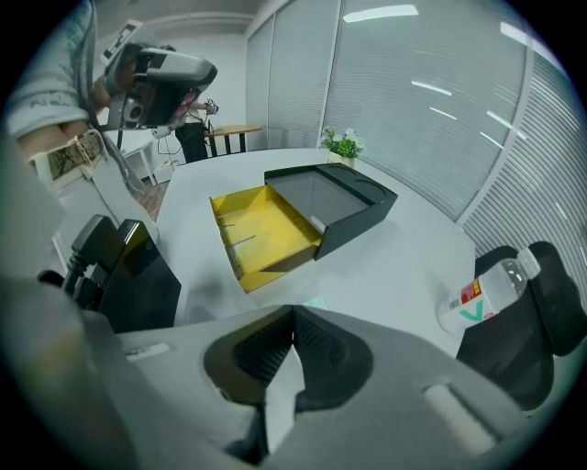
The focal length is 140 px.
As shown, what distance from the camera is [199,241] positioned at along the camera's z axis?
0.237 m

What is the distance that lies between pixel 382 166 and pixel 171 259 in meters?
1.016

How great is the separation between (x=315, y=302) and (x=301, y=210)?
0.143 meters

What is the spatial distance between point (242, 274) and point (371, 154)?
0.960 meters

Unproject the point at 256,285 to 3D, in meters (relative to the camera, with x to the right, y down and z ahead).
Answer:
(-0.052, 0.066, 0.181)

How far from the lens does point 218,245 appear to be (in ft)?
0.776

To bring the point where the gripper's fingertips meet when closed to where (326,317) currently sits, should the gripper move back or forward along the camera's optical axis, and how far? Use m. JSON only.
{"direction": "back", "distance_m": 0.024}

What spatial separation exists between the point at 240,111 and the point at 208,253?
317.4 centimetres

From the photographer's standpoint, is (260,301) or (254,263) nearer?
(260,301)

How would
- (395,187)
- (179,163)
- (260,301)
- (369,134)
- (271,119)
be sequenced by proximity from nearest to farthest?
1. (260,301)
2. (395,187)
3. (369,134)
4. (271,119)
5. (179,163)

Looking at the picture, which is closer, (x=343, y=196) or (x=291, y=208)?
(x=343, y=196)

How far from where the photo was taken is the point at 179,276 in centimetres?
18.5

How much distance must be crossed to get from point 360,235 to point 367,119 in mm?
850

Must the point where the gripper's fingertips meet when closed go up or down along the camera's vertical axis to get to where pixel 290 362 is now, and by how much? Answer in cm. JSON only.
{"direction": "down", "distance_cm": 9.7}

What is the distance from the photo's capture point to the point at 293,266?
0.211m

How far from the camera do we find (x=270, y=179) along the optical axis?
29.4 centimetres

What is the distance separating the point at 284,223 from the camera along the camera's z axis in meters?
0.282

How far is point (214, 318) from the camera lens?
155mm

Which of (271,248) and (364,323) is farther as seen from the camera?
(271,248)

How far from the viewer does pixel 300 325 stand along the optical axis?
0.298ft

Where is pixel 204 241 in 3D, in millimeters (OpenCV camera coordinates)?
(-172, 9, 238)

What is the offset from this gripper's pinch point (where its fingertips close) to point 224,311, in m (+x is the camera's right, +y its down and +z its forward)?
(-0.088, 0.048, 0.057)

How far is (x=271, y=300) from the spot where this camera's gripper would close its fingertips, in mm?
87

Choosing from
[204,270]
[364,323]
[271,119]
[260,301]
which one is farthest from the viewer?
[271,119]

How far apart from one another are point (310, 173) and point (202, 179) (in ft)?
1.214

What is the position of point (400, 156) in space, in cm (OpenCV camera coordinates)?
(58.1, -44.0, 58.6)

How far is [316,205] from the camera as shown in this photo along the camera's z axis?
0.242 m
